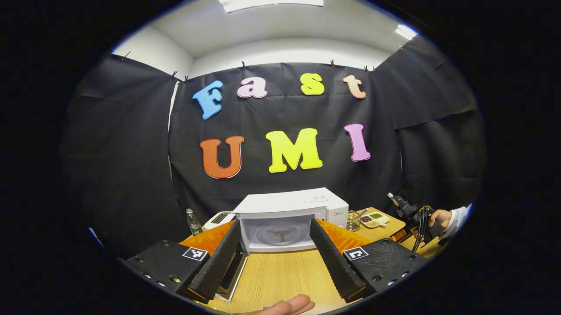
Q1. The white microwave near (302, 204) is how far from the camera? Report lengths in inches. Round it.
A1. about 18 inches

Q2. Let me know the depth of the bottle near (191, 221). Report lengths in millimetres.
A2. about 468 millimetres

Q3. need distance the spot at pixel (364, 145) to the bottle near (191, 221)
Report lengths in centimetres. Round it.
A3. about 111 centimetres

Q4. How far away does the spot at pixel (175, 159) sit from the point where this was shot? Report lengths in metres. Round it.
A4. about 0.76 metres

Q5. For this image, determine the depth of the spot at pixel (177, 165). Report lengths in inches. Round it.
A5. about 30 inches

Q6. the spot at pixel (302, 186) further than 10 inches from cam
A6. yep

